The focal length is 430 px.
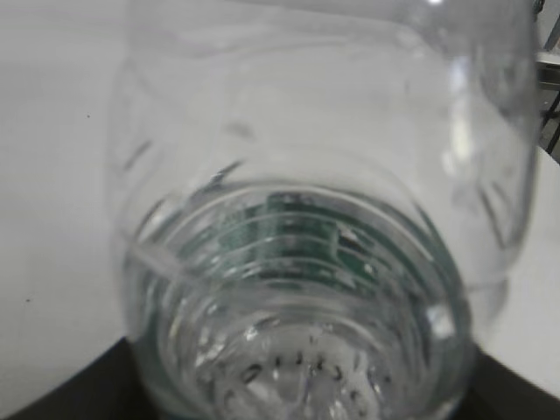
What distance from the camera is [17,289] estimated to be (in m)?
0.154

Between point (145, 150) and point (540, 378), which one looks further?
point (145, 150)

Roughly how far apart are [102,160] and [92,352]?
10.6 centimetres

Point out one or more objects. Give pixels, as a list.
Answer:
- bottle (305, 262)

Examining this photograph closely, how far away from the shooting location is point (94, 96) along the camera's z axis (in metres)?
0.262

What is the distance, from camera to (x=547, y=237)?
0.206 m

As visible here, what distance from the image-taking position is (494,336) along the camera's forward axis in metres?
0.161

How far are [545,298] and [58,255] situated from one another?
7.64 inches

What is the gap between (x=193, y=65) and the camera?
303 mm

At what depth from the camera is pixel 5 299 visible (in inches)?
5.90

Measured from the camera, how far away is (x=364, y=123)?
0.899 feet

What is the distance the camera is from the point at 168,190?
0.208 m

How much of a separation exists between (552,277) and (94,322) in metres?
0.184

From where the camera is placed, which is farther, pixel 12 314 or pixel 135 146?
pixel 135 146

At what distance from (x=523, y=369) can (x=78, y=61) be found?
0.304 meters

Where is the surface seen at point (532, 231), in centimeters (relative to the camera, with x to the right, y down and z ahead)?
(12.1, 1.7, 20.9)

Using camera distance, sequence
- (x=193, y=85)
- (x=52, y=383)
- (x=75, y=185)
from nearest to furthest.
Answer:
(x=52, y=383), (x=75, y=185), (x=193, y=85)

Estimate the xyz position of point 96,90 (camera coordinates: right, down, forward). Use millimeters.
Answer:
(-113, -65, 267)
